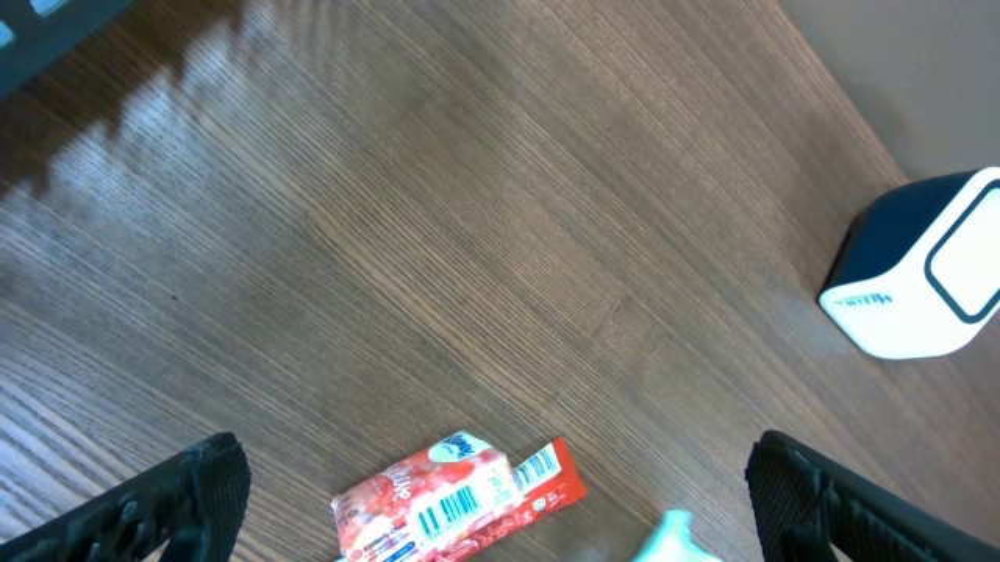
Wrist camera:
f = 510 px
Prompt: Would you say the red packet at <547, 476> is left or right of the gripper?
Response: Right.

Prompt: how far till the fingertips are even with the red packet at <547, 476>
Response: ~5.0 in.

